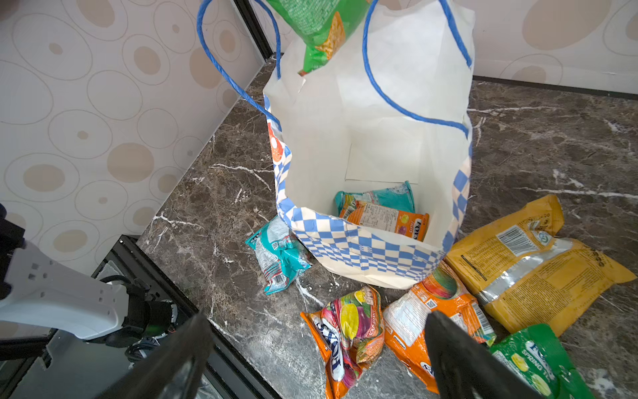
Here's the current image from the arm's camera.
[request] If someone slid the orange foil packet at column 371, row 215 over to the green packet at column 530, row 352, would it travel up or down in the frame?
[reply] down
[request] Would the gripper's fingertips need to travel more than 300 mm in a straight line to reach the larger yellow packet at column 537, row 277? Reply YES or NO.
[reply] YES
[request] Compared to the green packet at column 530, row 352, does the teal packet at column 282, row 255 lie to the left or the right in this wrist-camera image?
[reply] left
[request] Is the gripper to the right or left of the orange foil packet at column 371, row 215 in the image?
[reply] left
